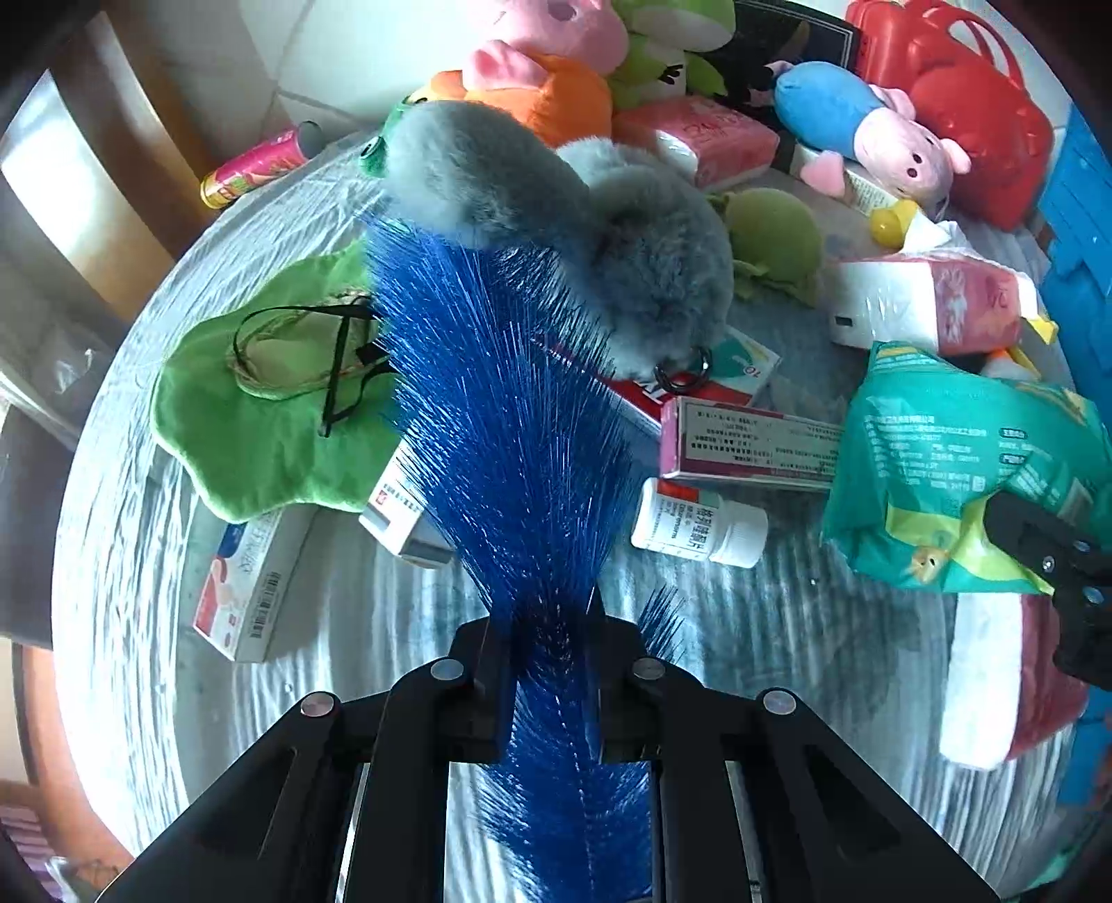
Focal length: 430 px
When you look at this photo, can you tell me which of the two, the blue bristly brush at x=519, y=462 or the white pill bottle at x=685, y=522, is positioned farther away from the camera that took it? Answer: the white pill bottle
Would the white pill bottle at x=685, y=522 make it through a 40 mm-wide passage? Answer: yep
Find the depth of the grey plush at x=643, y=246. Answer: about 12.8 cm
